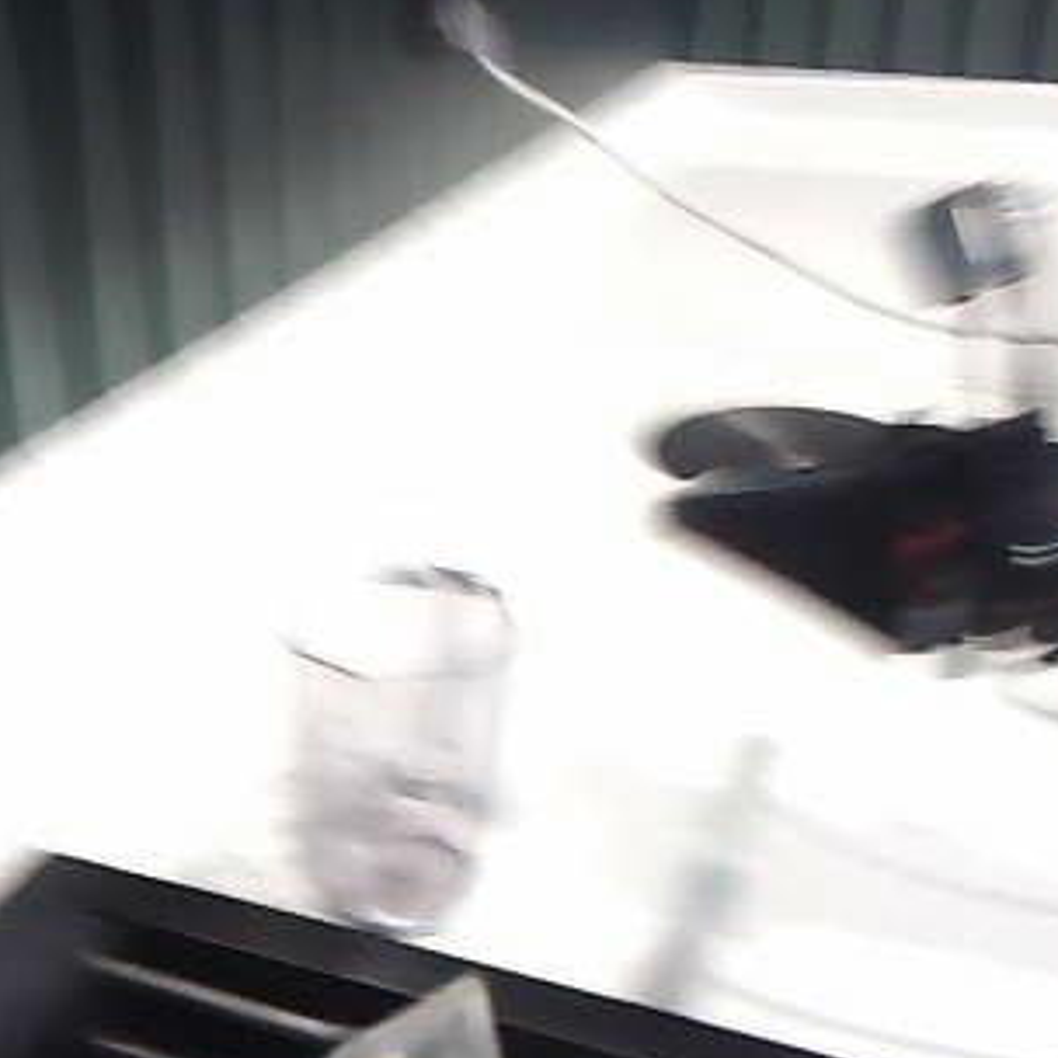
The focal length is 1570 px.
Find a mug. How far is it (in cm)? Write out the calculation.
Position in the image: (395, 739)
Opposite edges: (367, 928), (411, 562)
Size in pixels = √((411 − 367)² + (928 − 562)²) = 369 px
Physical size ≈ 12.4 cm
Distance from the camera = focal length × physical size / size in pixels = 1570 × 12.4 / 369 = 52.8 cm
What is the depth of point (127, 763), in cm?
61.5
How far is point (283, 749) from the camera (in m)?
0.621
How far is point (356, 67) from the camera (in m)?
1.012
